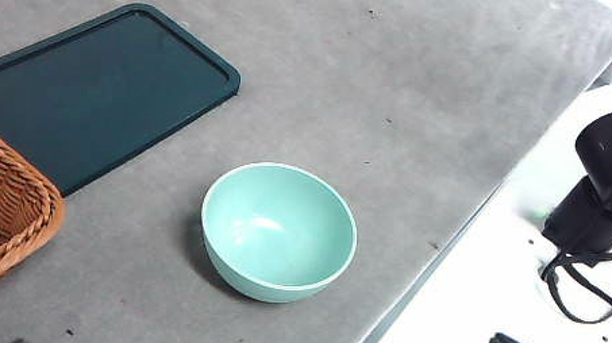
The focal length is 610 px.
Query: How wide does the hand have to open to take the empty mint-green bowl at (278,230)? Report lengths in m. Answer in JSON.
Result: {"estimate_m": 0.118}
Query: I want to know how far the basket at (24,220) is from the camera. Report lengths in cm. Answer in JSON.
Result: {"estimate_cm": 43.2}
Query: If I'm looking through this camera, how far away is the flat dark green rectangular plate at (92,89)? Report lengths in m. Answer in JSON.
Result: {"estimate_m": 0.579}
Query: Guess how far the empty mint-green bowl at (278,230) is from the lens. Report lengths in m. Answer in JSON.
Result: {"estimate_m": 0.519}
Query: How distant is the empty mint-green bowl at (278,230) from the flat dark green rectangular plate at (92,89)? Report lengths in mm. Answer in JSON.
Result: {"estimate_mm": 226}
